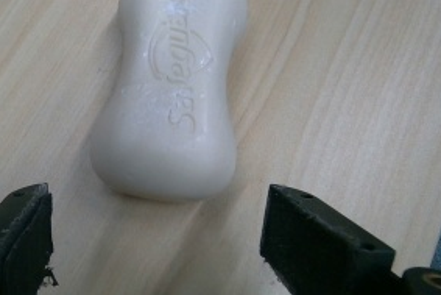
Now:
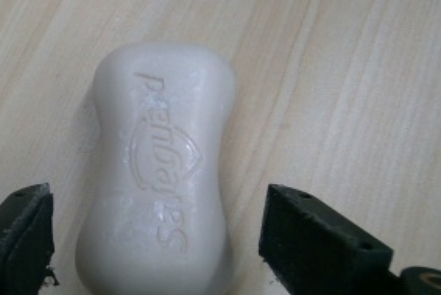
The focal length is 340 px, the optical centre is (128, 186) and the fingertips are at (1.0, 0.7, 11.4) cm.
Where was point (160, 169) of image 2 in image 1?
[175, 64]
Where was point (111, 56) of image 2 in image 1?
out of view
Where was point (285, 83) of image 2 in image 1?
[293, 27]
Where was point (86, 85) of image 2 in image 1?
[110, 14]
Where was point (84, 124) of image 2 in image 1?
[106, 47]
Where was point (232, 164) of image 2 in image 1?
[240, 90]
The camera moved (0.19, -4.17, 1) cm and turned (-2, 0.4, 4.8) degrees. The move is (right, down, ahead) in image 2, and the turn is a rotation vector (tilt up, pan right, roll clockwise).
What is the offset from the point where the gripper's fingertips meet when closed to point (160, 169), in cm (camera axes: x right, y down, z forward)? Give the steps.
Same point in image 1: (175, 64)
Lens distortion: small
Without the rotation = (175, 64) rotated by (2, -0.4, -4.8) degrees = (162, 47)
Disparity in y = 47 - 169 = -122 px
Pixels from centre = 47 - 186 = -139 px
Depth = (focal length * move down - pixels from centre * move ahead) / disparity = (340 * (-4.17) - (-139) * 1) / (-122) = (-1417.8 - (-139)) / (-122) = -1278.8 / (-122) = 10.5 cm
Right of the camera = (x - centre x) * depth / focal length = (160 - 128) * 10.5 / 340 = 1.0 cm
Down from the camera = (y - centre y) * depth / focal length = (169 - 186) * 10.5 / 340 = -0.5 cm
From the fingertips = (right, down, depth) - fingertips = (1.0, -0.5, 10.5) - (1.0, 0.7, 11.4) = (0.0, -1.2, -0.9) cm
Between the fingers? maybe
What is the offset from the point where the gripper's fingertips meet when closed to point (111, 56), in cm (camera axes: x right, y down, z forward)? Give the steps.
Same point in image 1: out of view, so can't triangulate
Depth by eye: about 12.0 cm
Right of the camera = (x - centre x) * depth / focal length = (111 - 128) * 12.0 / 340 = -0.6 cm
Down from the camera = (y - centre y) * depth / focal length = (56 - 186) * 12.0 / 340 = -4.6 cm
From the fingertips = (right, down, depth) - fingertips = (-0.6, -4.6, 12.0) - (1.0, 0.7, 11.4) = (-1.6, -5.3, 0.6) cm
Between the fingers? no
